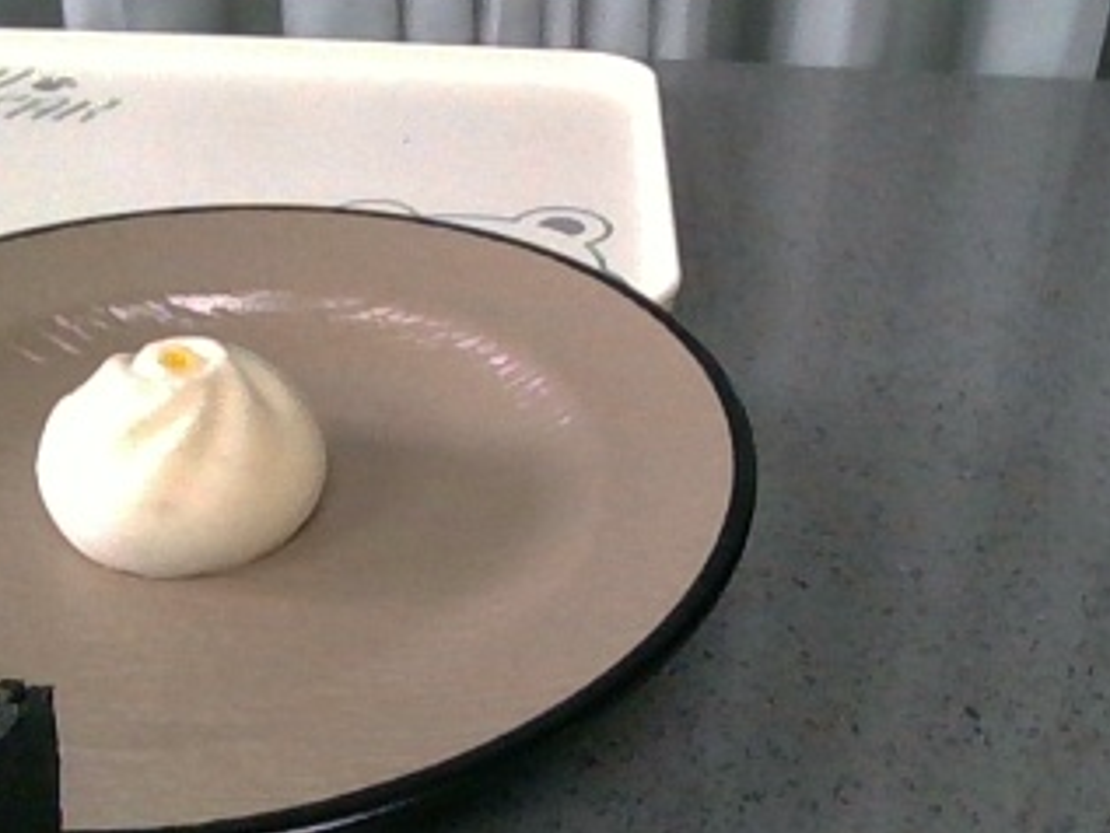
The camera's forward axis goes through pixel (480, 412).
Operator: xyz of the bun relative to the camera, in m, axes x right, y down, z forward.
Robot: [-0.058, 0.008, 0.268]
